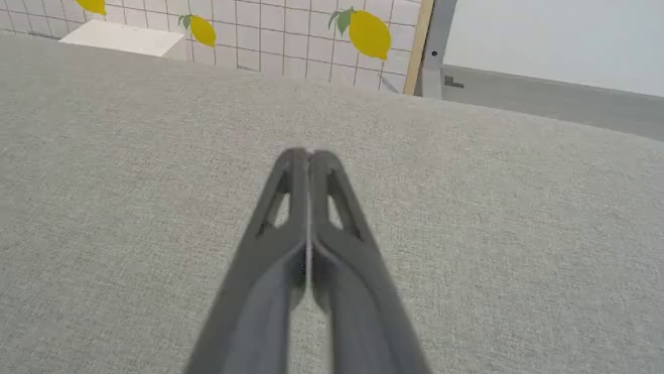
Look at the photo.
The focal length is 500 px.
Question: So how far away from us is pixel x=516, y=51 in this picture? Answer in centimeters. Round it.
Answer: 109cm.

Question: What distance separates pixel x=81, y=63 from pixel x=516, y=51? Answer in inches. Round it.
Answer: 37in.

